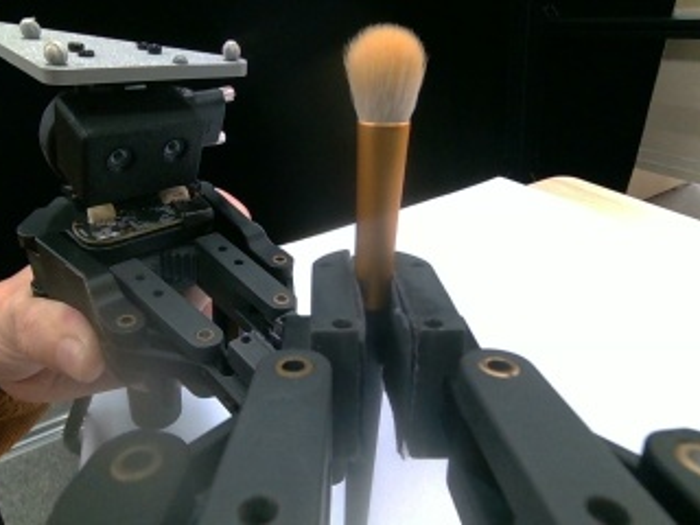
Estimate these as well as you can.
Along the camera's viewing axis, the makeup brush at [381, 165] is 8.3 cm out.
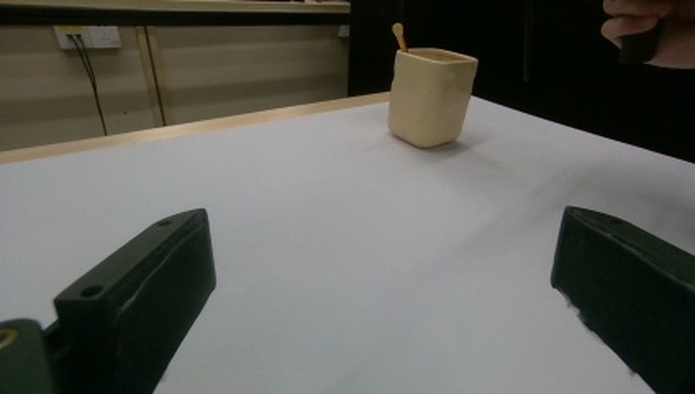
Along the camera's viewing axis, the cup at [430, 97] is 42.3 cm out.
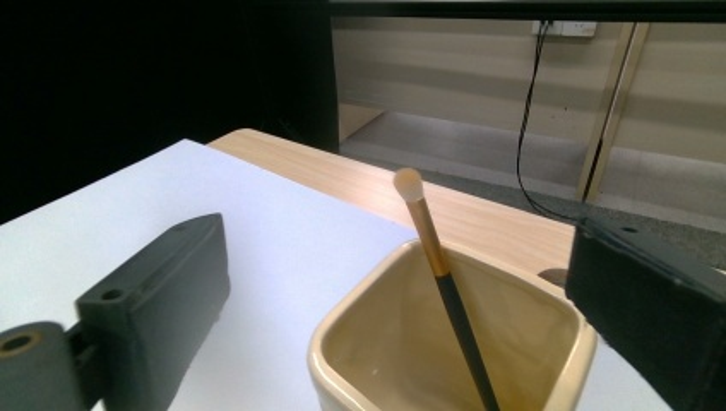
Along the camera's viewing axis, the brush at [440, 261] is 15.9 cm out.
